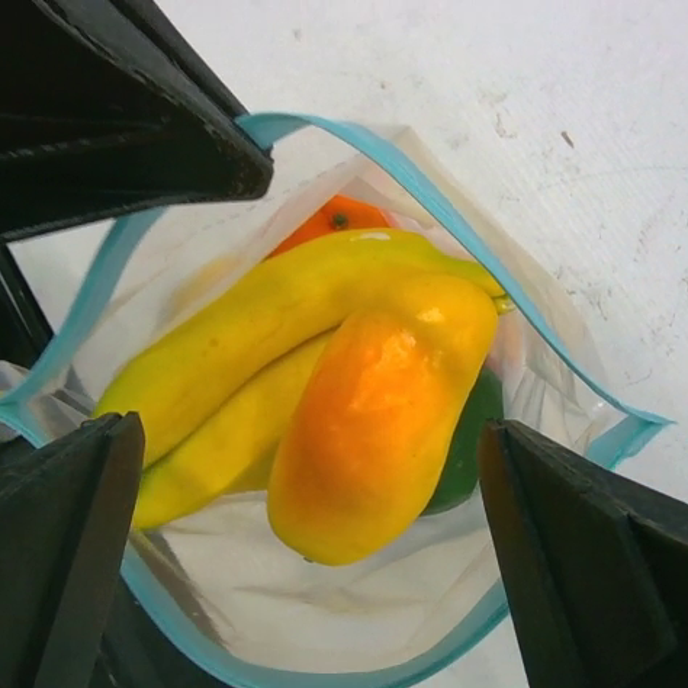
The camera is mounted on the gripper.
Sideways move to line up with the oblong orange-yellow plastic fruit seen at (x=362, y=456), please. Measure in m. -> Right: 0.017 metres.
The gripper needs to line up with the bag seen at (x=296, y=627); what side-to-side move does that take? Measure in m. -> Left: 0.010 metres.
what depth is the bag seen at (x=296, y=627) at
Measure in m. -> Approximately 0.358 metres.
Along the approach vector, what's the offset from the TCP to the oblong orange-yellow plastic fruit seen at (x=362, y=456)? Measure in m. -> Approximately 0.026 metres.
